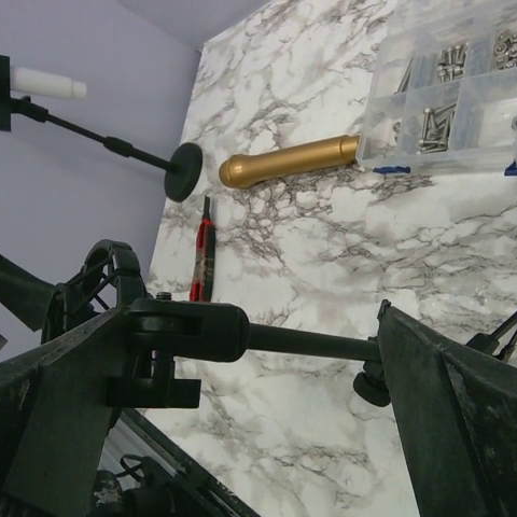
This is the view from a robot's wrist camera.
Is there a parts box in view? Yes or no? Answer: Yes
